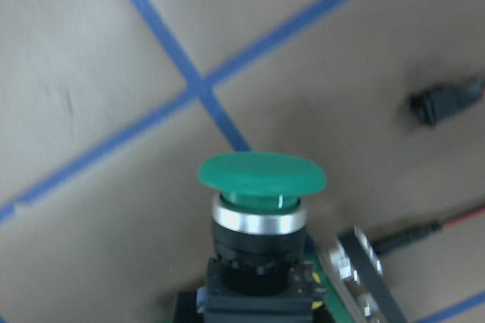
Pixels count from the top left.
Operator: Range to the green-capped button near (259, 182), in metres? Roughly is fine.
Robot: about 0.13 m
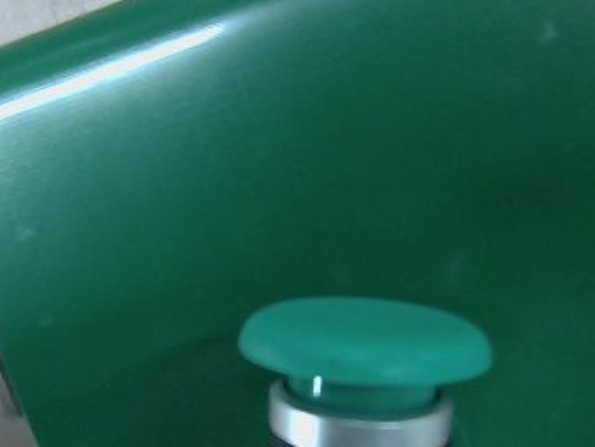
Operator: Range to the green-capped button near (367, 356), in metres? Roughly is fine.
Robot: about 0.13 m
